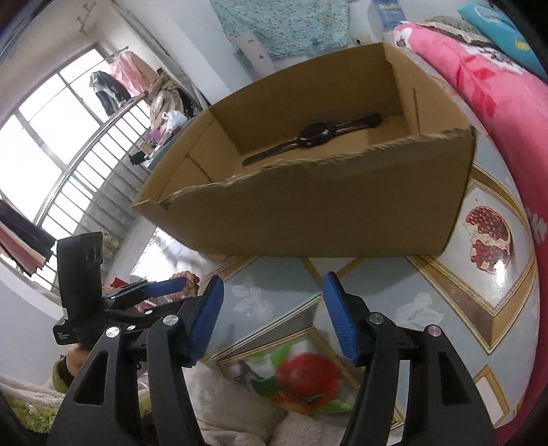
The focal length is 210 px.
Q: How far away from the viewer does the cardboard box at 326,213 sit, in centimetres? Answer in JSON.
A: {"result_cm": 12.3}
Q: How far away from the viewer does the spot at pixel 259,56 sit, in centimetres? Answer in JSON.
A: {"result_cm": 153.2}
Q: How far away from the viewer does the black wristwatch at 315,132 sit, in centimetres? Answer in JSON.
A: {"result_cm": 27.4}
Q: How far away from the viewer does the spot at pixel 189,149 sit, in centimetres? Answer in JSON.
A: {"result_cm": 27.9}
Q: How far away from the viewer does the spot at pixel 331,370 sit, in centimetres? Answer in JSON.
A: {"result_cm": 12.6}
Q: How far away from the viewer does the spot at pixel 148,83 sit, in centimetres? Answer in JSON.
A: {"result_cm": 169.6}
